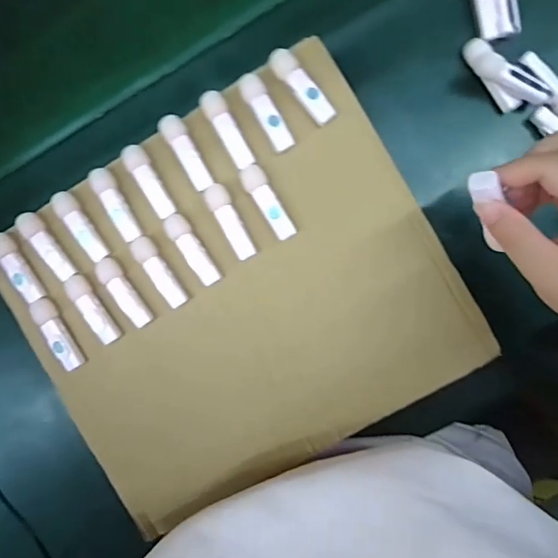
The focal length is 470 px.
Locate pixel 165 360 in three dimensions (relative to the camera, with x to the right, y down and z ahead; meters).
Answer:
(-0.100, 0.071, 0.416)

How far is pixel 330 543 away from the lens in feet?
0.88

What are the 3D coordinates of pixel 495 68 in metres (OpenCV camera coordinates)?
(0.174, -0.169, 0.381)

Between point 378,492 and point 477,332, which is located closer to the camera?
point 378,492

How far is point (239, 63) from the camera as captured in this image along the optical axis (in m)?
0.45

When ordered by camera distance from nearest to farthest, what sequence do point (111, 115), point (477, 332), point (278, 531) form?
point (278, 531) < point (477, 332) < point (111, 115)

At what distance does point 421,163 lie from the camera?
0.43 m

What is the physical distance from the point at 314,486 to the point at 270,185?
0.734ft

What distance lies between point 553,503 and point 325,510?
1009mm

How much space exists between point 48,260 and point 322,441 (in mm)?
276

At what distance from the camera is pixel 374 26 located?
0.42 metres

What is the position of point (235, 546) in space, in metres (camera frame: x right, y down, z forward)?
(-0.026, 0.158, 0.281)

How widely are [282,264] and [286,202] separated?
5.2 cm

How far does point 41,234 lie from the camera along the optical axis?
1.310ft

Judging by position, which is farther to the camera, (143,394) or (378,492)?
(143,394)

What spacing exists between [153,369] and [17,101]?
297 mm

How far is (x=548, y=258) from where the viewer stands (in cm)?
27.0

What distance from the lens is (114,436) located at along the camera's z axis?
1.370 feet

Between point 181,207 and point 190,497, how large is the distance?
252 millimetres

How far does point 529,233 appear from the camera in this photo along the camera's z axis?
0.27m

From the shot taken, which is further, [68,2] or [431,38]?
[68,2]

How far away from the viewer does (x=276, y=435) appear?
0.40 m

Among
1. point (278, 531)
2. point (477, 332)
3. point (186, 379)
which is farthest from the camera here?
point (186, 379)
